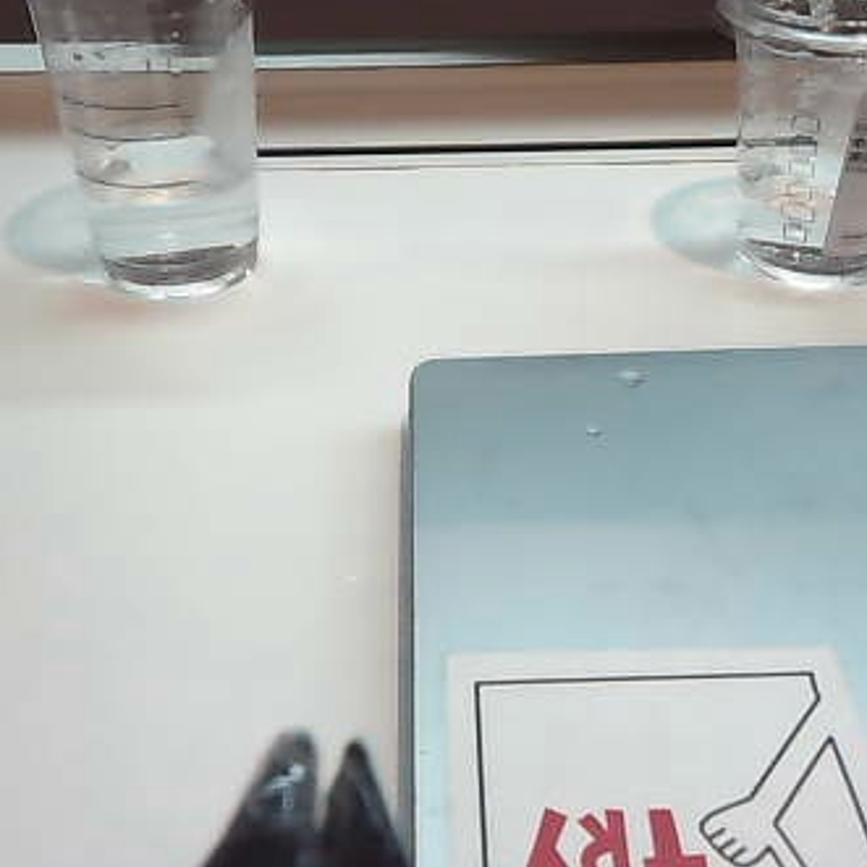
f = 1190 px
The TCP must translate sideways to align with the laptop at (x=839, y=514), by 115 mm to the right.
Along the tool axis, the laptop at (x=839, y=514) sits beyond the tool tip by 192 mm.
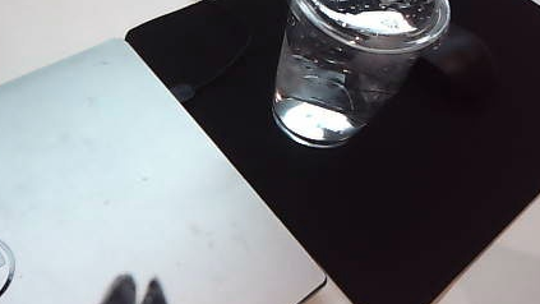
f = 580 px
The TCP must translate sideways to align with the closed silver Dell laptop at (x=32, y=221), by 88 mm to the left.
Along the tool axis, the closed silver Dell laptop at (x=32, y=221) sits beyond the tool tip by 188 mm.
